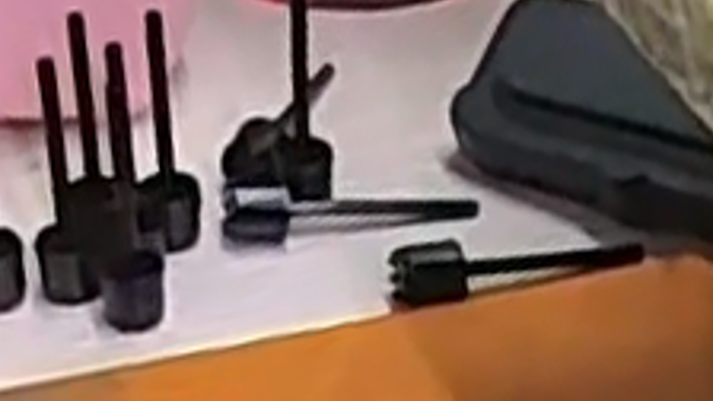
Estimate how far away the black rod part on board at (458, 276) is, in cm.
49.2
